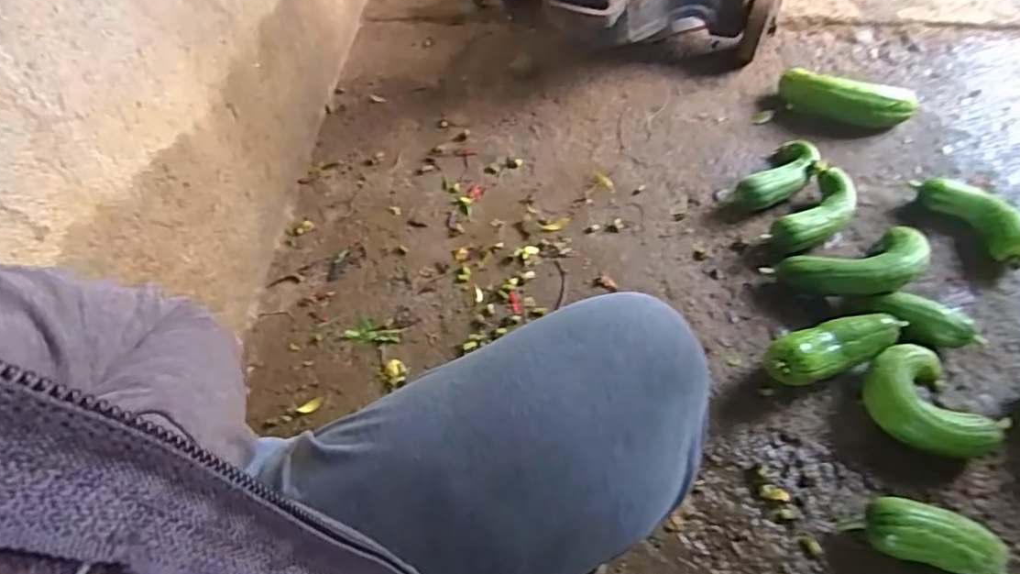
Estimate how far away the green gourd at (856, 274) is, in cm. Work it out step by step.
Edge pixels: (781, 284), (929, 241)
True size ≈ 21.4 cm
Apparent size = √((929 − 781)² + (284 − 241)²) = 154 px
Focal length ≈ 590 px
Distance = focal length × true size ÷ apparent size = 590 × 21.4 ÷ 154 = 82.0 cm
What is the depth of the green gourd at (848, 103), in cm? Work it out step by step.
Edge pixels: (776, 87), (914, 114)
True size ≈ 23.7 cm
Apparent size = √((914 − 776)² + (114 − 87)²) = 141 px
Distance = focal length × true size ÷ apparent size = 590 × 23.7 ÷ 141 = 99.2 cm
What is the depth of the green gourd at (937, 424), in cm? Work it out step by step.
Edge pixels: (881, 352), (989, 453)
True size ≈ 18.0 cm
Apparent size = √((989 − 881)² + (453 − 352)²) = 148 px
Distance = focal length × true size ÷ apparent size = 590 × 18.0 ÷ 148 = 71.8 cm
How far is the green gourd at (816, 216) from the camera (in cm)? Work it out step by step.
Edge pixels: (847, 174), (776, 255)
True size ≈ 16.2 cm
Apparent size = √((847 − 776)² + (255 − 174)²) = 108 px
Distance = focal length × true size ÷ apparent size = 590 × 16.2 ÷ 108 = 88.5 cm
